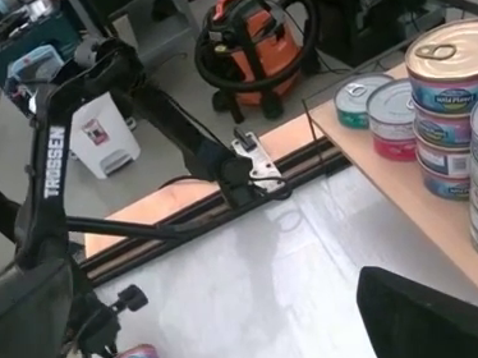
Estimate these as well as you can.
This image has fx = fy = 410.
gripper approach distance the tin at (462,58):
291 mm.
fingertip-to-tin at (462,58) lateral offset:
238 mm to the right.
Cam-frame fingertip up/down to face the tin at (462,58):
Up.
